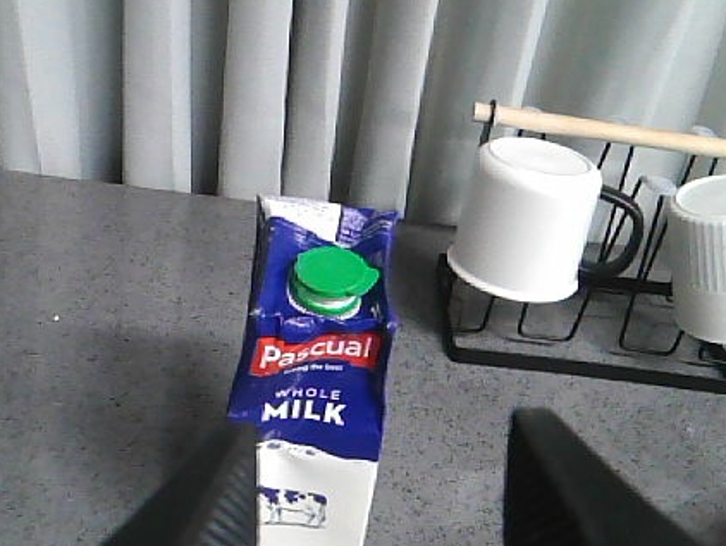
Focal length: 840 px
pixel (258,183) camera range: 0.776 metres
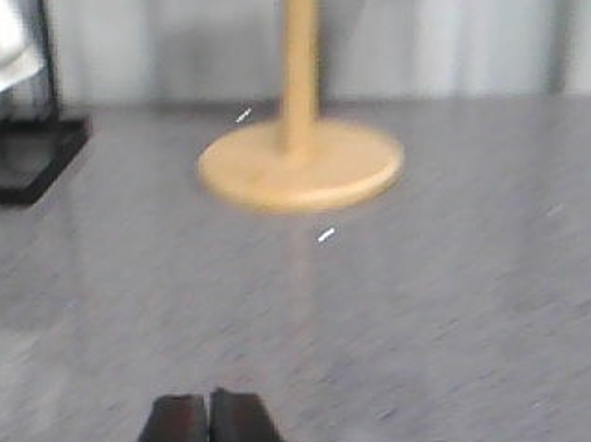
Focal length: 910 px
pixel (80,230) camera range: 0.545 metres
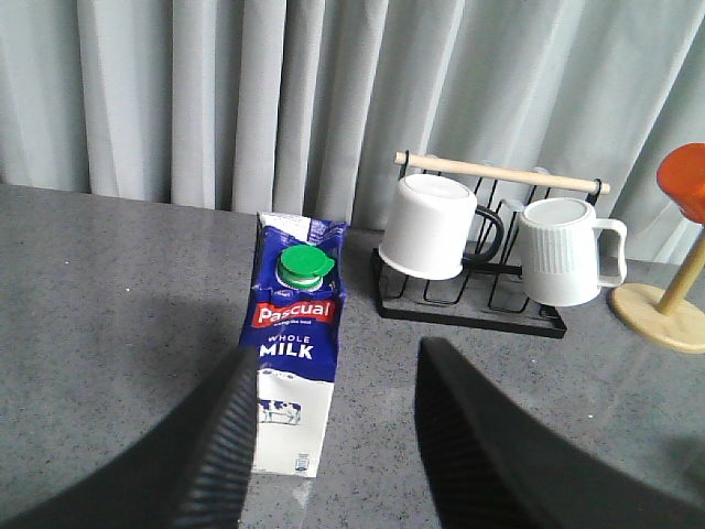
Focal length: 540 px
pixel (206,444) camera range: 0.080 metres
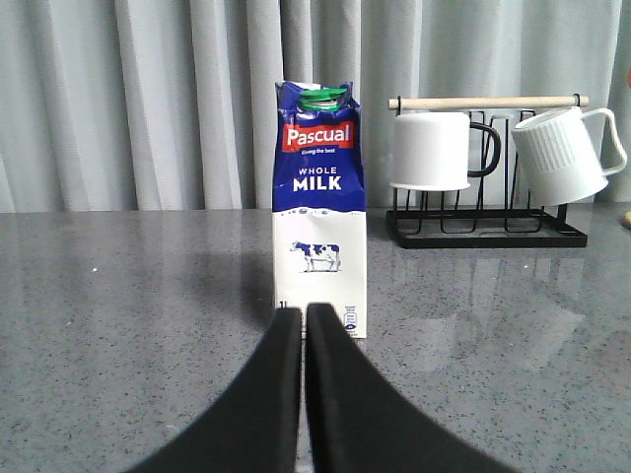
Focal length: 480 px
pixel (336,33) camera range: 0.738 metres
